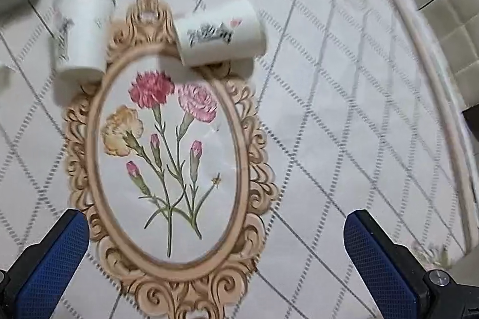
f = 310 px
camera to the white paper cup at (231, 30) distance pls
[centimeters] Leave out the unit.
29.8

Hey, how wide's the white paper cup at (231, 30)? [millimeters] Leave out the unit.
56

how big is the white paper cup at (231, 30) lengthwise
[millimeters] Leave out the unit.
89

